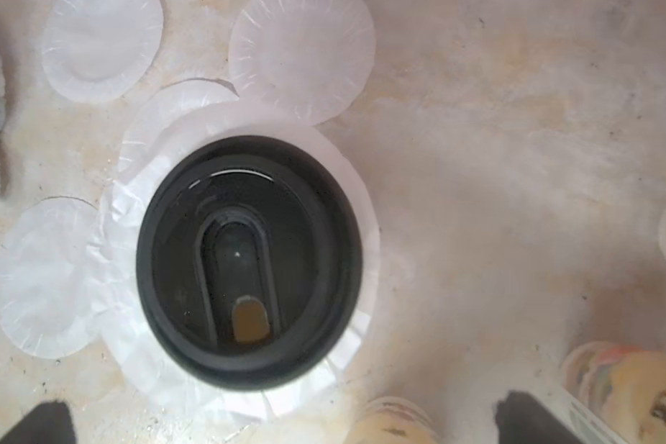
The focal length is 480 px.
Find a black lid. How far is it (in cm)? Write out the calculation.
Position in the image: (247, 260)
Endpoints: (137, 263), (361, 263)
Size in the image = 361 − 137 = 224 px
Actual size ≈ 8.3 cm
Depth = focal length × actual size / size in the image = 480 × 8.3 / 224 = 17.8 cm
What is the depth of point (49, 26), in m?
0.442
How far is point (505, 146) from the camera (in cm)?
34.4
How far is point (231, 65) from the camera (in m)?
0.393
